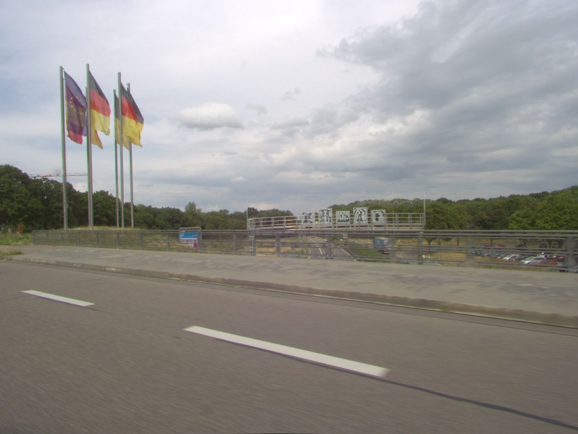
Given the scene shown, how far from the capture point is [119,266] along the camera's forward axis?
12.5m

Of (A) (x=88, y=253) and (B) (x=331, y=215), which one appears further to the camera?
(B) (x=331, y=215)

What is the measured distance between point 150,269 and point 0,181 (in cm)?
6130

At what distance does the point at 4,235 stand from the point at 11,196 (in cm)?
3336

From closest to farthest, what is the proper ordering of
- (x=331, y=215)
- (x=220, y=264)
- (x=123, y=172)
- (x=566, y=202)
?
(x=220, y=264)
(x=331, y=215)
(x=123, y=172)
(x=566, y=202)

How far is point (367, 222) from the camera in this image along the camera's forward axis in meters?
36.3

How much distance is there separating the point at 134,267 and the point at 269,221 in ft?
81.3

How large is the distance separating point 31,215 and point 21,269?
5895 centimetres

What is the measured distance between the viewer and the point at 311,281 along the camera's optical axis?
8.85 meters

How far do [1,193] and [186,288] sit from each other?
65.4 metres

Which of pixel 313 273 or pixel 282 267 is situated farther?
pixel 282 267

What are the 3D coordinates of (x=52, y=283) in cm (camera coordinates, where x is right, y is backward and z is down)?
(-659, -964, 178)

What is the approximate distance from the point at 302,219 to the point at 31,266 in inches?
1026

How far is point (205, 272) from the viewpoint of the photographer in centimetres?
1062

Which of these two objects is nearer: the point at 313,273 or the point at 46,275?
the point at 313,273

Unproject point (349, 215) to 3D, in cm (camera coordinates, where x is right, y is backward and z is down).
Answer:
(614, -3665, -10)

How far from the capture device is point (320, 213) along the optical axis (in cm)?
3698

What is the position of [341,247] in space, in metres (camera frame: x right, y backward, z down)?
(1.85, -12.49, 1.05)

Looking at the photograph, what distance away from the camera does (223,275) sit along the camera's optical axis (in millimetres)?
10135

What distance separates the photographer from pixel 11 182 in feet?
188

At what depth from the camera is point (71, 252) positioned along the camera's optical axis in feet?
58.4

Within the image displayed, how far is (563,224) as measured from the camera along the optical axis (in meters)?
77.0

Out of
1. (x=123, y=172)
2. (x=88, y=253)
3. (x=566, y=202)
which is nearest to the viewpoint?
(x=88, y=253)
